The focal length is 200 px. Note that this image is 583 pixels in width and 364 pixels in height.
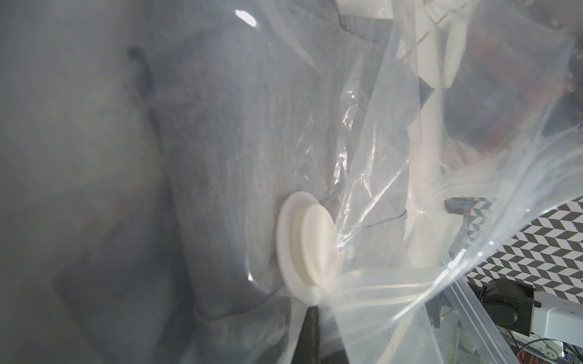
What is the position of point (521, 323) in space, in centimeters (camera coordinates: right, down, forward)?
(37.4, 21.7, 33.5)

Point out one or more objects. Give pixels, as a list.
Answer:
- white valve disc (307, 246)

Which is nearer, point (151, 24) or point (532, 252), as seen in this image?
point (151, 24)

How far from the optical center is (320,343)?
69 millimetres

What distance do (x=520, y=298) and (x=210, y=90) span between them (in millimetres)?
531

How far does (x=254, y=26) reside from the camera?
6.9cm

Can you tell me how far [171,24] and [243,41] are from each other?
2.0 cm

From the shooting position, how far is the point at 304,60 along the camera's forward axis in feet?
0.299

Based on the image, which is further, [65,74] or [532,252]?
[532,252]

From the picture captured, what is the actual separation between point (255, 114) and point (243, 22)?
27mm

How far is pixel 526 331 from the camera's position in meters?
0.330

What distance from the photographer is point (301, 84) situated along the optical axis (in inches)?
3.59

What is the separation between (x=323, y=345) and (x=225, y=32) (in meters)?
0.099

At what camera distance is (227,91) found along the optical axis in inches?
2.48

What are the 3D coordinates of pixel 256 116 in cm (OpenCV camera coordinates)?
(-1.4, -2.2, 7.1)

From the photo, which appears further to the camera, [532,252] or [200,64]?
[532,252]

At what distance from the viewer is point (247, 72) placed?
6.8cm

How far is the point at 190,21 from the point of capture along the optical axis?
2.26 inches
